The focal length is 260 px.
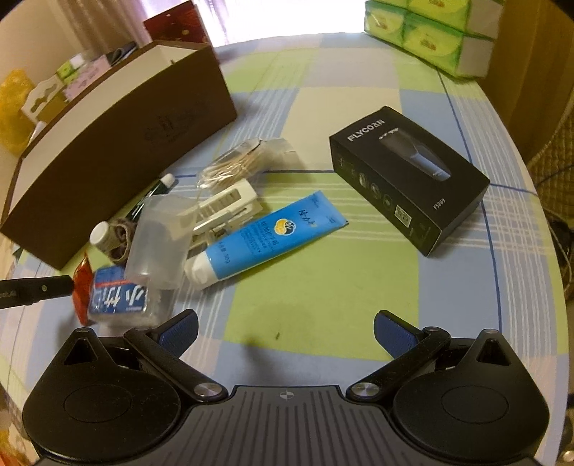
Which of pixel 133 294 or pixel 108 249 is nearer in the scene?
pixel 133 294

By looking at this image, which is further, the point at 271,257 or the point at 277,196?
the point at 277,196

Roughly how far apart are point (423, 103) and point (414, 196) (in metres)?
0.204

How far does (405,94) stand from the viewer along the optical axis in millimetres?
292

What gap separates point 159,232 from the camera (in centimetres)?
19.4

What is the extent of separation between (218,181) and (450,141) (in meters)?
0.252

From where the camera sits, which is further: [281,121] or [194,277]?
[281,121]

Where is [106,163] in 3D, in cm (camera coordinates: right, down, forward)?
(-20.1, -9.4, 24.0)

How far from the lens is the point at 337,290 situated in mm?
196

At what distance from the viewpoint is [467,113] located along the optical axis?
0.258m

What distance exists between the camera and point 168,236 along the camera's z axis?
196 mm

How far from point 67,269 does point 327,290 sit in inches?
12.83

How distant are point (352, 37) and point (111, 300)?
1.965 ft

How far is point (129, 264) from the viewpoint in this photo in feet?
0.615

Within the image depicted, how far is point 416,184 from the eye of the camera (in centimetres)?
17.6

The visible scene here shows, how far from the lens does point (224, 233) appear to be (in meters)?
0.223

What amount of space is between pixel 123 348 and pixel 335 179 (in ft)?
0.732

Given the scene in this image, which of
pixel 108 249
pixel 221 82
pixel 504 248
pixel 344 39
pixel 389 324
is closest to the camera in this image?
pixel 389 324

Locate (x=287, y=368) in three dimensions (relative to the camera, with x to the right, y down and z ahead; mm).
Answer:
(1, 85, 176)

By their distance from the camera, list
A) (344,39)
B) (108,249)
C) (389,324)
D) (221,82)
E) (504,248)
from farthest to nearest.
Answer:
(344,39)
(221,82)
(108,249)
(504,248)
(389,324)

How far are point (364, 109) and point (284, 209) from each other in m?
0.178

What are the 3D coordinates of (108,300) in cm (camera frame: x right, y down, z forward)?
(-15.5, 4.6, 19.5)

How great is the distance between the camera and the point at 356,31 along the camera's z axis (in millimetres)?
430
